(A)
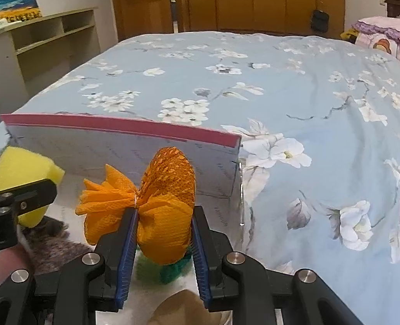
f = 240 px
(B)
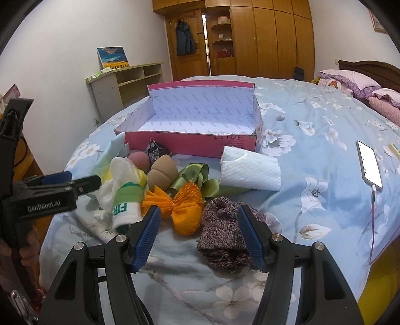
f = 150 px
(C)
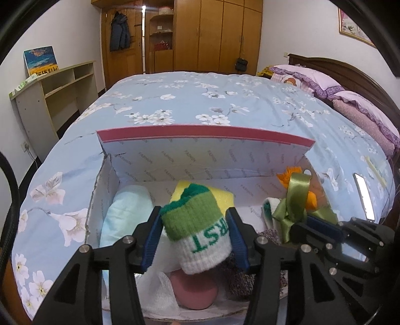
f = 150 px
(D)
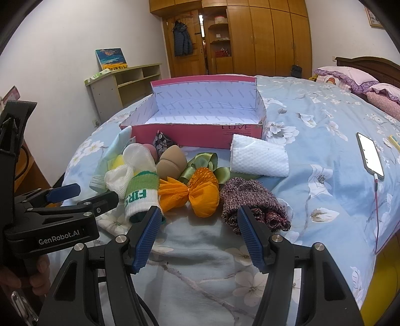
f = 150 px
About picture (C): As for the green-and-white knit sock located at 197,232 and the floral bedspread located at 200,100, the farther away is the floral bedspread.
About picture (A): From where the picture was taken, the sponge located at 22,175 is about 14.7cm away.
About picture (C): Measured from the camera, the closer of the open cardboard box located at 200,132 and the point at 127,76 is the open cardboard box located at 200,132.
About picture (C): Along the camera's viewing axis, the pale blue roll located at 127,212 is 14.5cm out.
